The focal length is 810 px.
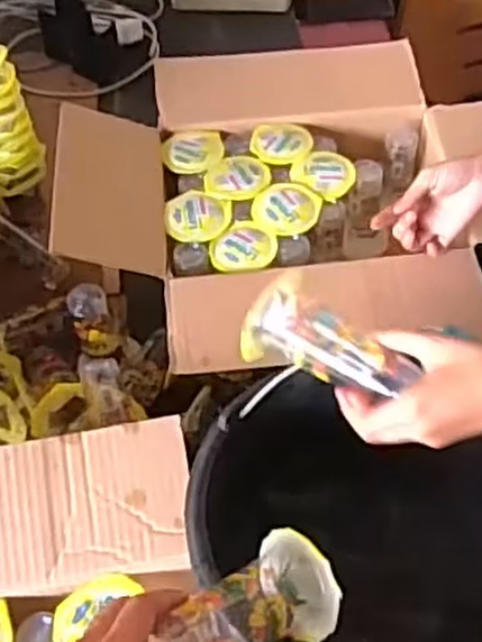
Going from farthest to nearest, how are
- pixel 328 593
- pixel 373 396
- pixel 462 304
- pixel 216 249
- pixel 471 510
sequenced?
1. pixel 216 249
2. pixel 462 304
3. pixel 471 510
4. pixel 373 396
5. pixel 328 593

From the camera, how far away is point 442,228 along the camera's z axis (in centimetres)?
83.8

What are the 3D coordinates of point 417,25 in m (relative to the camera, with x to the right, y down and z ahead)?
(0.332, -0.556, 1.514)

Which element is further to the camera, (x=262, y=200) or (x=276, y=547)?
(x=262, y=200)

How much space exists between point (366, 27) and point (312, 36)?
0.091 m

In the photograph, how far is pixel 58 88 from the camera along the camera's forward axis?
1.249m

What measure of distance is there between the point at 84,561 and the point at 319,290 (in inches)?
13.76

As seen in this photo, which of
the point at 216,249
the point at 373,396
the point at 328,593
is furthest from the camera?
the point at 216,249

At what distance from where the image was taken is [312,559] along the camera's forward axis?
1.722 ft

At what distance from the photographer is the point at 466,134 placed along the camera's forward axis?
0.966m

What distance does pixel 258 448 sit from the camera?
0.735 m

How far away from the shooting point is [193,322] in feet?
2.710

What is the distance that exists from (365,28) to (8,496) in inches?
38.35

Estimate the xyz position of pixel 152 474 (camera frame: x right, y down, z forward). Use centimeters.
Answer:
(-7.5, 13.0, 68.5)

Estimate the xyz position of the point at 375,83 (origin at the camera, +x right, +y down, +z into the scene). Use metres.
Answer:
(0.182, -0.320, 1.087)

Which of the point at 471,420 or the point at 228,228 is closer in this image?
the point at 471,420

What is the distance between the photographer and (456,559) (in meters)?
0.677

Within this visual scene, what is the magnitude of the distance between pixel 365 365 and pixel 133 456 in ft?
0.756

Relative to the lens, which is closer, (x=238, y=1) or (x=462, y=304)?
(x=462, y=304)

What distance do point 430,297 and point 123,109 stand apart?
25.12 inches

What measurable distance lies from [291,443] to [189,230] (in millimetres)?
291

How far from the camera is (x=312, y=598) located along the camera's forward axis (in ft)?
1.709

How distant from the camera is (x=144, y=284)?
1030 mm
